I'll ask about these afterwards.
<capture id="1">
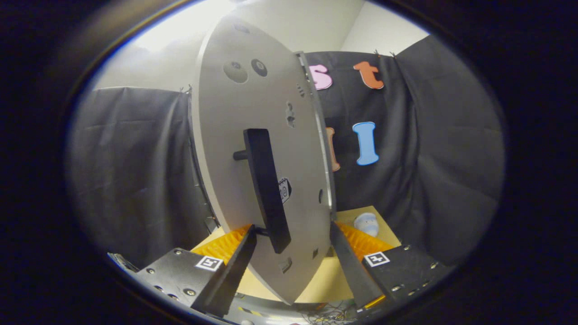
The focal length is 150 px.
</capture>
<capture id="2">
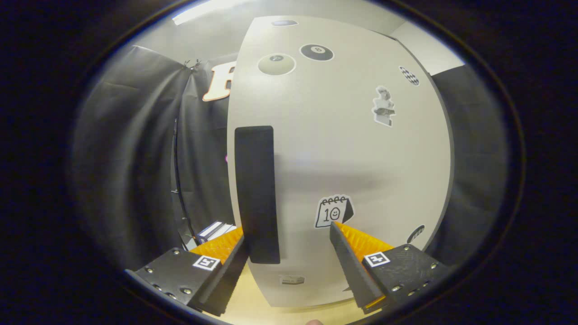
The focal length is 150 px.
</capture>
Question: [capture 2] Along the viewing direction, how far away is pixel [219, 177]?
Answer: Approx. 28.9 inches

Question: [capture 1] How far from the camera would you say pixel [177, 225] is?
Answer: Approx. 34.6 inches

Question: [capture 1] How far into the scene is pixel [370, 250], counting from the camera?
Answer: Approx. 3.4 inches

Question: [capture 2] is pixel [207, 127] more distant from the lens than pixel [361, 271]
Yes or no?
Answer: Yes

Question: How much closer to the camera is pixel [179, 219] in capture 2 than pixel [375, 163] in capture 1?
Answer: 10.2 inches

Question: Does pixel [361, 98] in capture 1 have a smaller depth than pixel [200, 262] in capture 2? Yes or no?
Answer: No

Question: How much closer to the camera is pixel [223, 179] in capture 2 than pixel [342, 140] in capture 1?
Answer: 8.8 inches

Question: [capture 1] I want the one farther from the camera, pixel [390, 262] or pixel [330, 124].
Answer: Pixel [330, 124]

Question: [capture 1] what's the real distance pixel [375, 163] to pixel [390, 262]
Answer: Approx. 40.4 inches

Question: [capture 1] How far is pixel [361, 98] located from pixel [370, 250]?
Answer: Approx. 42.3 inches

